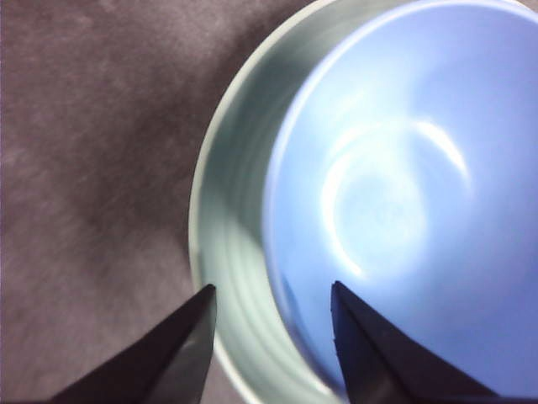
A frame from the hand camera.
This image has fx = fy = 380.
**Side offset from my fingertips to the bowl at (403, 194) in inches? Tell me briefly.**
Estimate: 2.2 inches to the right.

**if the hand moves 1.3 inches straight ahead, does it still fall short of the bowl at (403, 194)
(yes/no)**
yes

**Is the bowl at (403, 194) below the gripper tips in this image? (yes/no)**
No.

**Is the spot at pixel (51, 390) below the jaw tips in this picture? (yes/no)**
Yes.

